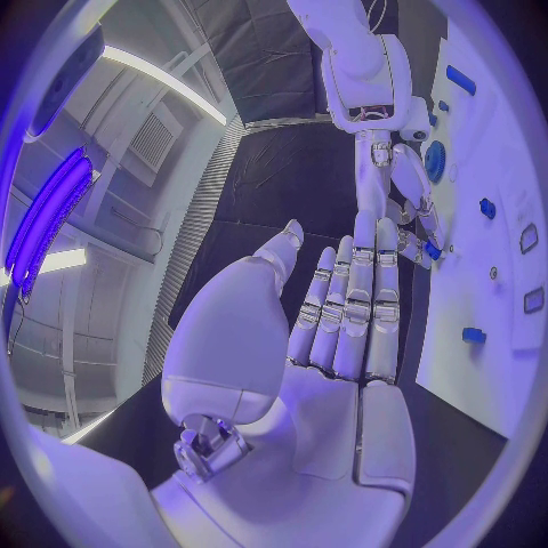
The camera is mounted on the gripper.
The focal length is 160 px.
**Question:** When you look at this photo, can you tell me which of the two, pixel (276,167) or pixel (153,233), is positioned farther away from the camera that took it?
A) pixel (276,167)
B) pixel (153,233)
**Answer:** B

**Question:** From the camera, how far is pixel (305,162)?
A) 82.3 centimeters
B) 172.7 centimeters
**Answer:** A

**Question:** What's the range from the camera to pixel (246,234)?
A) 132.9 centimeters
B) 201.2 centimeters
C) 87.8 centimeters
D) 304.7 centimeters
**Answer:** C

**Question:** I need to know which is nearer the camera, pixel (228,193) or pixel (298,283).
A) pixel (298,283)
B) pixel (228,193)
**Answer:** A

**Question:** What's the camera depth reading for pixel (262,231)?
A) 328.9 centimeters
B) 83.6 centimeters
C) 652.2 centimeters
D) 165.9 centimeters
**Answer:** B

